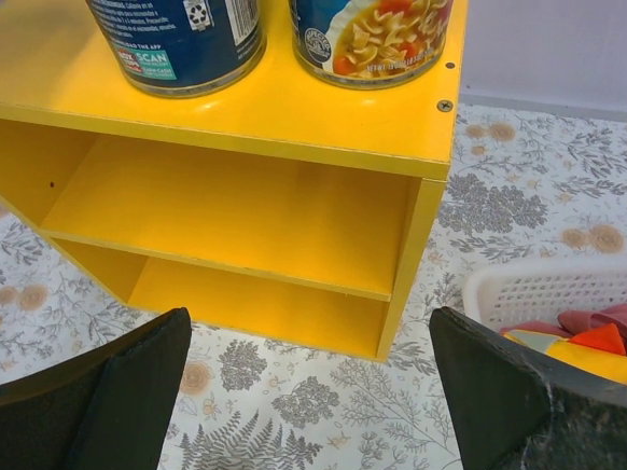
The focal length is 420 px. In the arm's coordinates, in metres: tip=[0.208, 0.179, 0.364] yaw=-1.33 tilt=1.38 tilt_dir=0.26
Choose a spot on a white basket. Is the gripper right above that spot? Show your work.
White basket: pixel (504, 295)
Where the gripper would land: (339, 438)
Offset right in the image ≈ 0.184 m
Offset up in the image ≈ 0.135 m
Image right, in the arm's axes = (cos(yaw), sin(yaw)) = (cos(-1.33), sin(-1.33)) = (0.238, -0.971)
Image up, in the arm's axes = (-sin(yaw), cos(yaw)) = (0.971, 0.238)
Move = offset right × image right + offset up × image up = 0.184 × (0.238, -0.971) + 0.135 × (0.971, 0.238) = (0.175, -0.147) m
Target = tip + move = (0.208, 0.179) + (0.175, -0.147) = (0.383, 0.032) m
Distance to move = √(0.175² + (-0.147)²) = 0.229 m
Lined up (within 0.02 m)? 0.229 ≥ 0.02, so no
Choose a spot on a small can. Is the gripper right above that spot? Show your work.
Small can: pixel (176, 47)
Where the gripper would land: (339, 438)
Offset right in the image ≈ -0.064 m
Offset up in the image ≈ 0.130 m
Image right, in the arm's axes = (cos(yaw), sin(yaw)) = (cos(-1.33), sin(-1.33)) = (0.238, -0.971)
Image up, in the arm's axes = (-sin(yaw), cos(yaw)) = (0.971, 0.238)
Move = offset right × image right + offset up × image up = -0.064 × (0.238, -0.971) + 0.130 × (0.971, 0.238) = (0.111, 0.093) m
Target = tip + move = (0.208, 0.179) + (0.111, 0.093) = (0.319, 0.272) m
Distance to move = √(0.111² + 0.093²) = 0.145 m
Lined up (within 0.02 m)? 0.145 ≥ 0.02, so no
